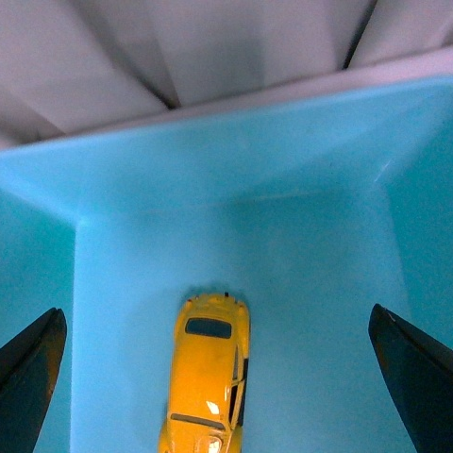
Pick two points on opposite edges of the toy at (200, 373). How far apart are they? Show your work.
Real span ≈ 4.4 cm
Endpoints: (171, 371), (246, 377)
Span in pixels = √((246 - 171)² + (377 - 371)²) = 75 px
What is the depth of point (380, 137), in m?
0.185
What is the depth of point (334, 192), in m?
0.251
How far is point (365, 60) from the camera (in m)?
0.255
